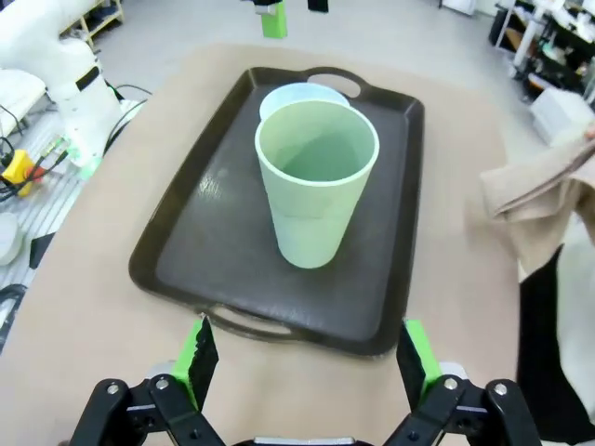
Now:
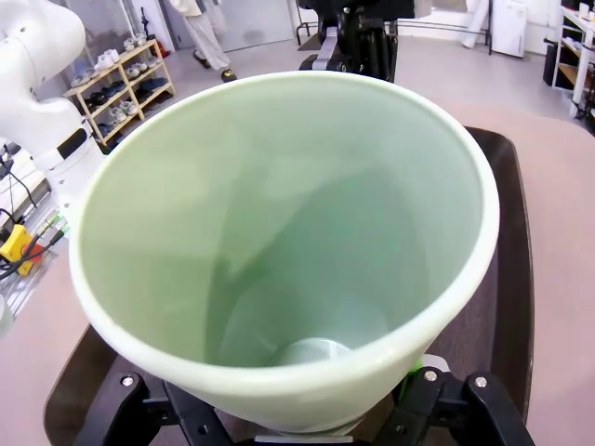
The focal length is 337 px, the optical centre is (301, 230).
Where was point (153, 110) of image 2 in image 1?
[103, 37]
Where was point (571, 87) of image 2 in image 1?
[513, 51]
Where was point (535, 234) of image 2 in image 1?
[431, 161]
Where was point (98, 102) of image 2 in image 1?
hidden
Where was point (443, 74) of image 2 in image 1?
[391, 22]
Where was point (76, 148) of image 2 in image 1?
[90, 82]
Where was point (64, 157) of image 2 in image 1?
[80, 89]
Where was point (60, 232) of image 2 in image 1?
[65, 153]
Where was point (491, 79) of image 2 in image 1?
[436, 32]
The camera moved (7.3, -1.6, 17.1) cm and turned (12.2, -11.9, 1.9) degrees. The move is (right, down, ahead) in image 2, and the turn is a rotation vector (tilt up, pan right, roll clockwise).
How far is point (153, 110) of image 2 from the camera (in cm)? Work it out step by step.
In image 1: (103, 37)
Lens distortion: too large to triangulate
Estimated depth ≈ 276.8 cm
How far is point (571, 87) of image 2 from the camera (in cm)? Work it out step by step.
In image 1: (513, 51)
Lens distortion: too large to triangulate
Estimated depth ≈ 193.8 cm
